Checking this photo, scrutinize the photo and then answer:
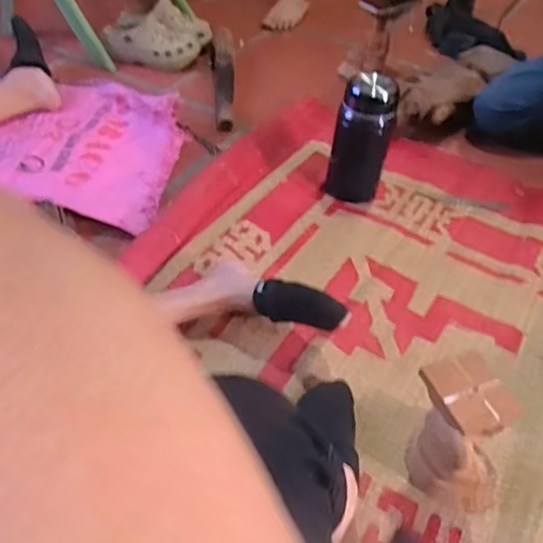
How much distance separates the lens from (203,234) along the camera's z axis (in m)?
0.896

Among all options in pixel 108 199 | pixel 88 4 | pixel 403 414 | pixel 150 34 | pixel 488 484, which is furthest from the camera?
pixel 88 4

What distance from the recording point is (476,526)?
61.3 centimetres

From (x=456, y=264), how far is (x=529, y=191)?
28.4 centimetres

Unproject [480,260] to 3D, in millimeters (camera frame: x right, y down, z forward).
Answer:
(347, -19, 903)

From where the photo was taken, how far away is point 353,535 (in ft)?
1.856

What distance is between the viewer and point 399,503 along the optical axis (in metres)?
0.625

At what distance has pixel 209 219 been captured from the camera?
2.971 ft

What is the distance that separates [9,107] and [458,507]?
1013 millimetres

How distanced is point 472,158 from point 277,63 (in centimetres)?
49.5

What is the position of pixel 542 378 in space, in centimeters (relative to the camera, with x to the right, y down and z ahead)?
(36.6, 14.5, 73.4)

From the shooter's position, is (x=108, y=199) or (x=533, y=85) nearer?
(x=108, y=199)

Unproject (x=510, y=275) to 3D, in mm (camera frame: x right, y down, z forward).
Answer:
(388, 7, 882)

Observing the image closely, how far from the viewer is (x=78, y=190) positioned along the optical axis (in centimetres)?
93.7

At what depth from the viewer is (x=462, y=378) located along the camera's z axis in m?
0.552

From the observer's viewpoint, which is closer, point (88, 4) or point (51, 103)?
point (51, 103)

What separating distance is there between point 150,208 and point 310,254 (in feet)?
0.943

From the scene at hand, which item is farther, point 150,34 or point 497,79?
point 150,34

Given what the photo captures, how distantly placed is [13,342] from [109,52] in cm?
119.8

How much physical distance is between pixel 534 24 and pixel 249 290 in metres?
1.381

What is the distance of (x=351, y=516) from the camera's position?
0.558 meters

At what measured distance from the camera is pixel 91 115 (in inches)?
42.17

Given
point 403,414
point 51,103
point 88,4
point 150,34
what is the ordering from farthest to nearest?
point 88,4
point 150,34
point 51,103
point 403,414
